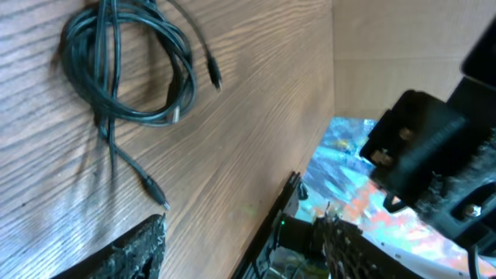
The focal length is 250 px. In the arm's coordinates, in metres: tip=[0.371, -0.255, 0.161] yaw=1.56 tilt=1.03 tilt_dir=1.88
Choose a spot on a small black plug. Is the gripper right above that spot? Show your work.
Small black plug: pixel (215, 77)
Where the gripper would land: (51, 161)
Gap right in the picture ≈ 0.183 m
Gap up in the picture ≈ 0.070 m
Picture right, in the arm's axes = (cos(yaw), sin(yaw)) = (cos(1.56), sin(1.56)) = (0.011, 1.000)
Picture up, in the arm's axes = (-sin(yaw), cos(yaw)) = (-1.000, 0.011)
Move = gap right × picture right + gap up × picture up = 0.183 × (0.011, 1.000) + 0.070 × (-1.000, 0.011) = (-0.068, 0.184) m
Goal = tip + move = (0.371, -0.255) + (-0.068, 0.184) = (0.303, -0.071) m
Distance to move = √((-0.068)² + 0.184²) = 0.196 m
Lined up (within 0.02 m)? 0.196 ≥ 0.02, so no
